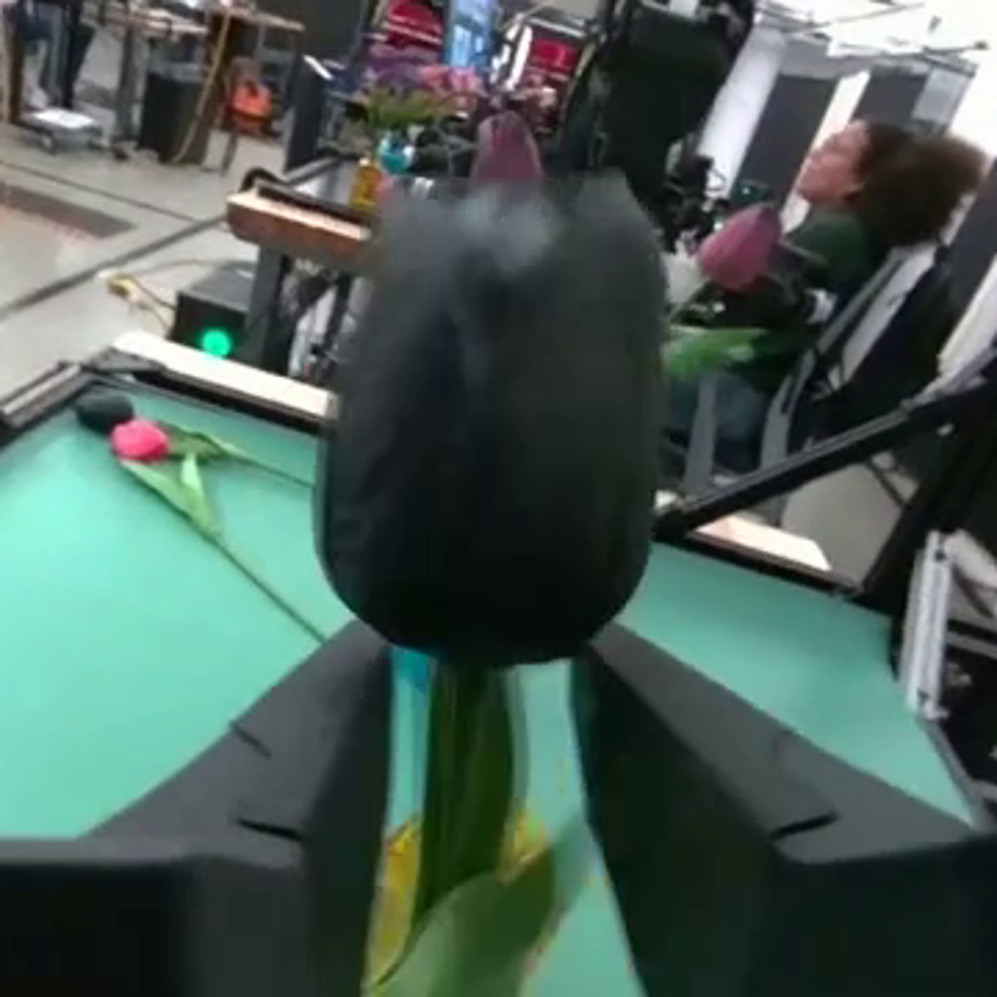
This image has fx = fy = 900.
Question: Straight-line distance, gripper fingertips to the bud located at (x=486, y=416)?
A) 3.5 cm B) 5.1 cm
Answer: A) 3.5 cm

